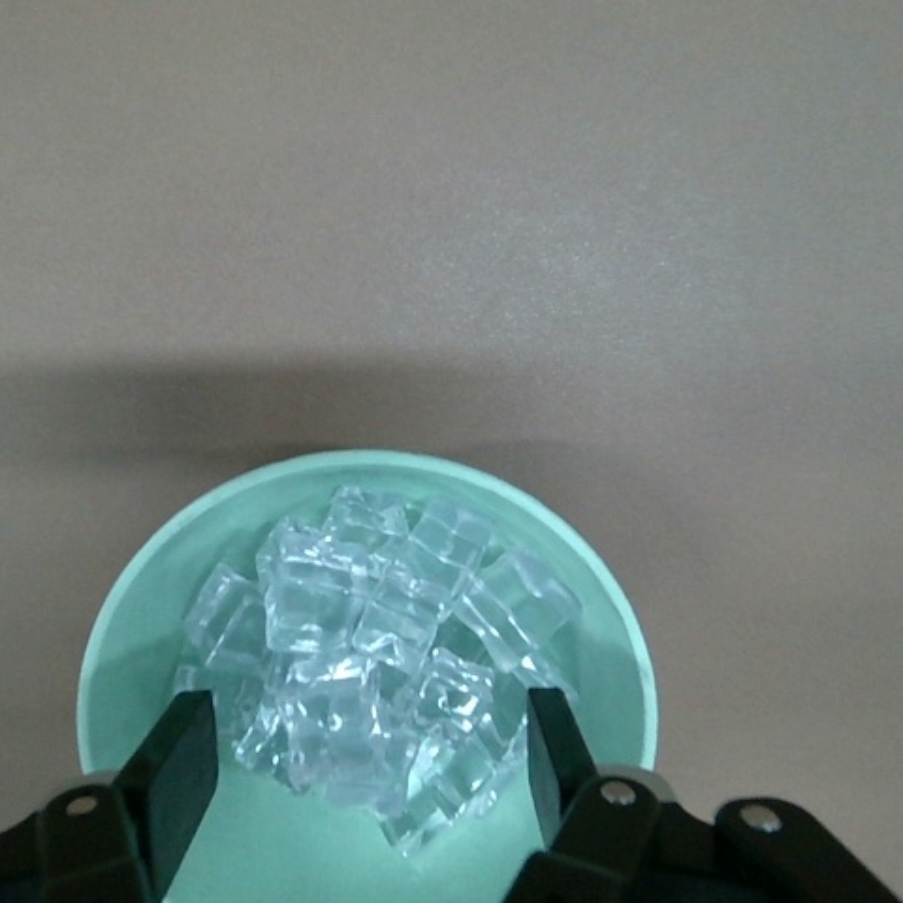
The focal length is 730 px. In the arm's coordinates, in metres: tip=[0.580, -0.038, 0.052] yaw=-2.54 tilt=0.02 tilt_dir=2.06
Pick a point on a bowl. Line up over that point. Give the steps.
Bowl: at (132, 602)
Going straight down, the gripper lands at: (377, 660)
Offset right in the image: about -0.056 m
Offset up in the image: about 0.025 m
Image right, in the arm's axes = (cos(yaw), sin(yaw)) = (cos(-2.54), sin(-2.54)) = (-0.824, -0.566)
Image up, in the arm's axes = (-sin(yaw), cos(yaw)) = (0.566, -0.824)
Move = offset right * image right + offset up * image up = -0.056 * (-0.824, -0.566) + 0.025 * (0.566, -0.824) = (0.060, 0.011) m
Goal = tip + move = (0.580, -0.038) + (0.060, 0.011) = (0.640, -0.027) m
Length of the move = sqrt(0.060^2 + 0.011^2) = 0.061 m
Lined up before the move (within 0.02 m)? 0.061 >= 0.02, so no
